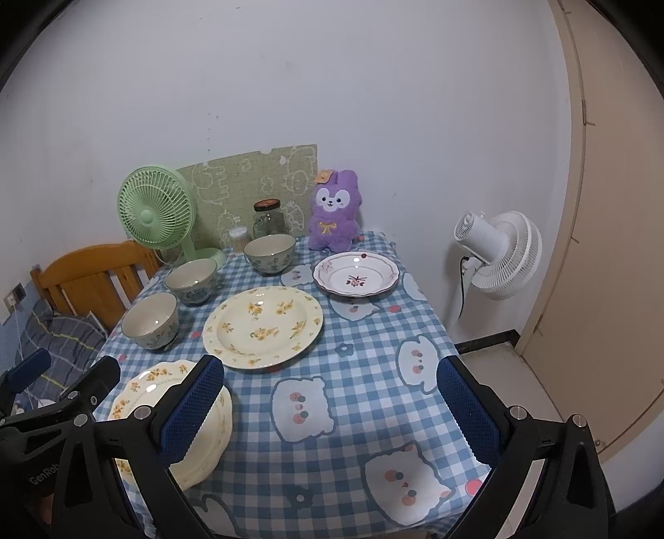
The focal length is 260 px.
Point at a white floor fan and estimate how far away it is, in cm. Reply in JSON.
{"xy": [503, 246], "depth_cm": 61.3}
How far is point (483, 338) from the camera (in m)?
1.17
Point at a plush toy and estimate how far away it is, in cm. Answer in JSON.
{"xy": [333, 225], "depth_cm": 63.4}
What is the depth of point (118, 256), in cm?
67.2
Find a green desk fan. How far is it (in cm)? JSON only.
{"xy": [155, 201], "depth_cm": 43.5}
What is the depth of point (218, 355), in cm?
34.3
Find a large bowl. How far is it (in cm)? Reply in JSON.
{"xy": [273, 255], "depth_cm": 52.9}
